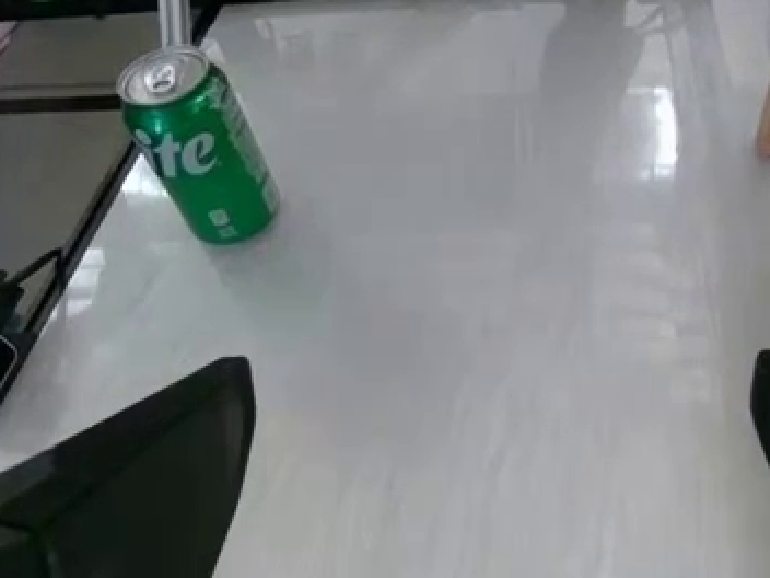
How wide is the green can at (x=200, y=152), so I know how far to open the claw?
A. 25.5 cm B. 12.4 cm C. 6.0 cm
C

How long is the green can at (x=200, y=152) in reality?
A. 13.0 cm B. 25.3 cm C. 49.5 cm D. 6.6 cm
A

